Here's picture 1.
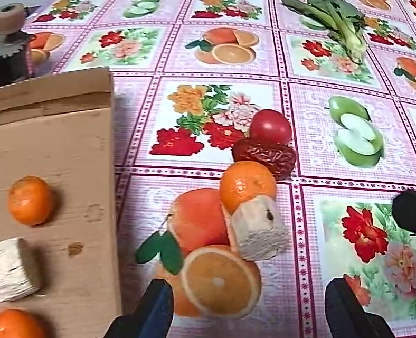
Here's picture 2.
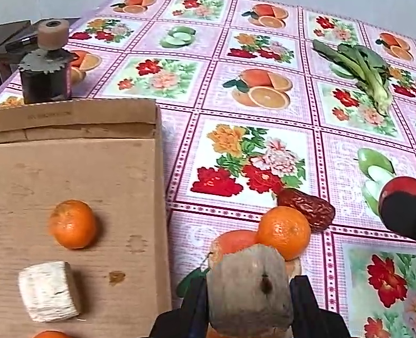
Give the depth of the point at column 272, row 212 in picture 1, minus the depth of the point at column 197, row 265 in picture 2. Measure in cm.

-3.2cm.

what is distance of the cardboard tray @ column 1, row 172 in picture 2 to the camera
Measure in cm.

24.7cm.

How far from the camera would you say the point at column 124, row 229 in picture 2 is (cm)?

22.3cm.

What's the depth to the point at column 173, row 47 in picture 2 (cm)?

43.3cm.

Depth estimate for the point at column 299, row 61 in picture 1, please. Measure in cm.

33.3cm.

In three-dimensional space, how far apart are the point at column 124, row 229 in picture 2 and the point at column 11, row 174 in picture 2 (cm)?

12.3cm.

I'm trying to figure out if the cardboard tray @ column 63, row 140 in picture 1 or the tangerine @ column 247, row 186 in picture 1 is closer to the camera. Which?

The tangerine.

